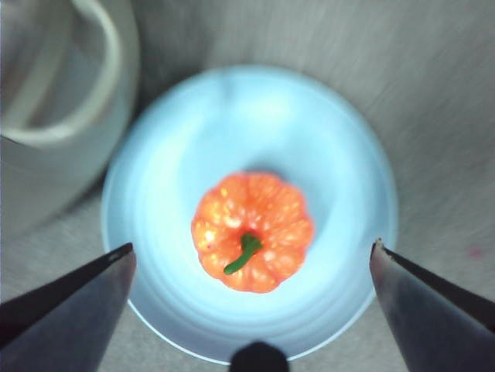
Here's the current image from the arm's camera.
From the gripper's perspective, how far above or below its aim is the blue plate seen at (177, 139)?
0.9 centimetres up
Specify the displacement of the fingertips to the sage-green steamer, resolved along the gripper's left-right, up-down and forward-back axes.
9.3 centimetres left, 5.4 centimetres up and 4.7 centimetres forward
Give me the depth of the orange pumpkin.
approx. 20.7 centimetres
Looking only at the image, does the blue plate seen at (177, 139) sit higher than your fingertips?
yes
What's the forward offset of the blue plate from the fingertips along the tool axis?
approx. 14.4 centimetres
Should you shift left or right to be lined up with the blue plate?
left
